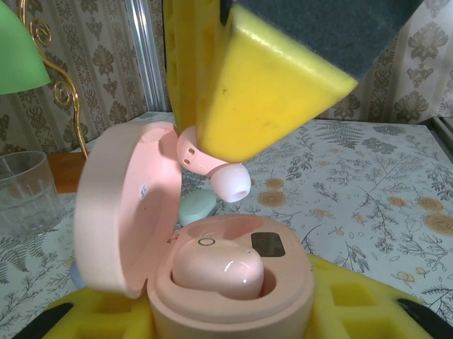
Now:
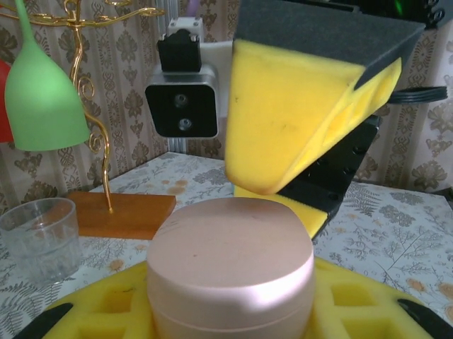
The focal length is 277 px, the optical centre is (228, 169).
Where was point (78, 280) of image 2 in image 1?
[61, 231]
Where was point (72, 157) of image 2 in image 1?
[43, 119]
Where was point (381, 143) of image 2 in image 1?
[363, 79]
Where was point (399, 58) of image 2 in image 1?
moved
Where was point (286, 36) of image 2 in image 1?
moved
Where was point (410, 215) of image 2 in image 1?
[392, 144]
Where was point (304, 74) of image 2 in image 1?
moved
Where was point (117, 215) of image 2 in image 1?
hidden
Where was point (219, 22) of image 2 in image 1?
out of view
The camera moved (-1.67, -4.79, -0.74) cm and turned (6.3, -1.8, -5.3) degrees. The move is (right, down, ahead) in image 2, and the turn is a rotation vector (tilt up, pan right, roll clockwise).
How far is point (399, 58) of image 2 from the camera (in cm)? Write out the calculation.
Match in image 1: it moved, so can't triangulate
Depth by eye ≈ 7.8 cm
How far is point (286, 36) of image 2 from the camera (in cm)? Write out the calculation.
Match in image 1: it moved, so can't triangulate
Depth by eye ≈ 7.4 cm
